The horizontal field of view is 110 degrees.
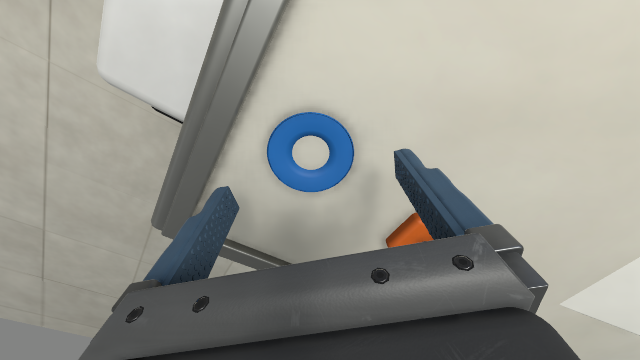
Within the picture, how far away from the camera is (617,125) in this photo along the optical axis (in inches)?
7.31

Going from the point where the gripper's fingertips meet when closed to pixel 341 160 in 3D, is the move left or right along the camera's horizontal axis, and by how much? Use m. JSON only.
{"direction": "right", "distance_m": 0.024}

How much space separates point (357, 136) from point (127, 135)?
1.222 meters

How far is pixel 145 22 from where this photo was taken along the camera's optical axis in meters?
0.363

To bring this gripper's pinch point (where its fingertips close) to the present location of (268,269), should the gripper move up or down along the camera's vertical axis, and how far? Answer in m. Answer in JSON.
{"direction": "down", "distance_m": 0.026}

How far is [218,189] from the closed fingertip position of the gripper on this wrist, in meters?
0.062

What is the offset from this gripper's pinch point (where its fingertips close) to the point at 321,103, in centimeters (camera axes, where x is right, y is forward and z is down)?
(0.7, 1.7, -5.8)

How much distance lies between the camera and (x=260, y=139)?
18.6cm

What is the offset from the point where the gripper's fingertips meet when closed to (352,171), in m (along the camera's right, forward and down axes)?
(0.035, 0.048, -0.008)

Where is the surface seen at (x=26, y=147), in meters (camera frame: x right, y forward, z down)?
(-1.329, 1.031, -0.147)

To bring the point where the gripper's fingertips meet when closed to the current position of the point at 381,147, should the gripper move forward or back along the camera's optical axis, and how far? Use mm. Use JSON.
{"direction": "forward", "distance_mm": 37}

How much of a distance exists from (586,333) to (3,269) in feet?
8.804

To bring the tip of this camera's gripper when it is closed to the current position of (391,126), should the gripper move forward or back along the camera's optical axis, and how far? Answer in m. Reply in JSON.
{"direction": "forward", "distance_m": 0.028}

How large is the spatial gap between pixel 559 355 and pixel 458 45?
175 millimetres

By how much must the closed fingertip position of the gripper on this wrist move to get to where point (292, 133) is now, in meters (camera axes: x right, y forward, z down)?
(-0.016, 0.025, -0.037)

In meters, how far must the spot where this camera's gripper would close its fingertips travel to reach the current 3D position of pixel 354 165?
0.059

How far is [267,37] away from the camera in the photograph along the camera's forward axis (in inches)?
5.63

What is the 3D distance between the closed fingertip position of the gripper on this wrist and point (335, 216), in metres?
0.086

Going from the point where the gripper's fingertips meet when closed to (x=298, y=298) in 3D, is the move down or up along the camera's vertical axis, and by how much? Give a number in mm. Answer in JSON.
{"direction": "down", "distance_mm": 30}

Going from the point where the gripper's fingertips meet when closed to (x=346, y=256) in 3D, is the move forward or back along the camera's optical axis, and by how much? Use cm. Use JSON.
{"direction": "back", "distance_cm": 8.8}
